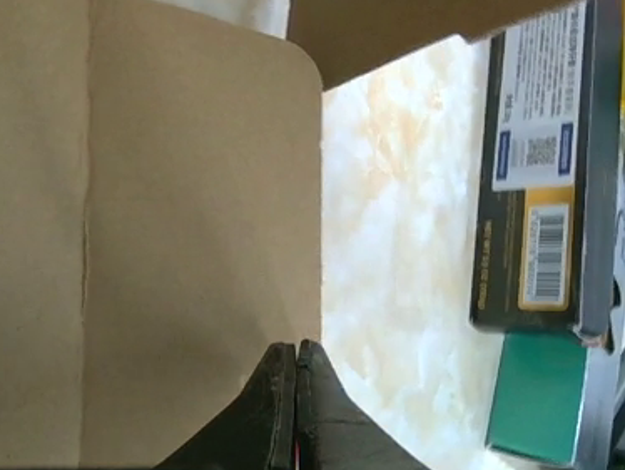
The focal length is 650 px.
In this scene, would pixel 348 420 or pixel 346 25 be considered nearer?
pixel 348 420

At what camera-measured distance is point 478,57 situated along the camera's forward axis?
0.32 meters

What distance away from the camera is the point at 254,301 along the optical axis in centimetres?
16.5

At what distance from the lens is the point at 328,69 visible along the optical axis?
7.22 inches

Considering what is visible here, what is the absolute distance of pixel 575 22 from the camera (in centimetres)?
30.0

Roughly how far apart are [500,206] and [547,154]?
3.0 cm

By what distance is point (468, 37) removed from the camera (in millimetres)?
153

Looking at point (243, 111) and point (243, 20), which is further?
point (243, 20)

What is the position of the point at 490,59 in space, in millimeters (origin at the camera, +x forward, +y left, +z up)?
(323, -86, 84)

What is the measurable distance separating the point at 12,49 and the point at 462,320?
215 millimetres

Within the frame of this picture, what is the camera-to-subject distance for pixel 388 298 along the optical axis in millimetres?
247

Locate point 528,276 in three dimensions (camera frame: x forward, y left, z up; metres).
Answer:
(0.284, -0.093, -0.018)

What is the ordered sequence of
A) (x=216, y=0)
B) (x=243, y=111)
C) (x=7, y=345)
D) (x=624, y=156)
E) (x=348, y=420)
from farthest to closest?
(x=624, y=156)
(x=216, y=0)
(x=243, y=111)
(x=7, y=345)
(x=348, y=420)

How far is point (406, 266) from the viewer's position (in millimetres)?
258

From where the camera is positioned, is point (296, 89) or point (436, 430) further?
point (436, 430)

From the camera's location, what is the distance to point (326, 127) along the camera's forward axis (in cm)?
22.4

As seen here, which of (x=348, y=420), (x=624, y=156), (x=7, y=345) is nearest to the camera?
(x=348, y=420)

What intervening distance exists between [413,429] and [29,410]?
0.16 m

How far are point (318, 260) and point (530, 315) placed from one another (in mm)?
139

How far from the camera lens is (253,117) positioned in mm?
168

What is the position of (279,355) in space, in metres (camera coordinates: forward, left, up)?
(0.132, 0.007, -0.025)

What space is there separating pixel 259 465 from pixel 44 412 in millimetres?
78

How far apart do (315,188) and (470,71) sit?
161mm
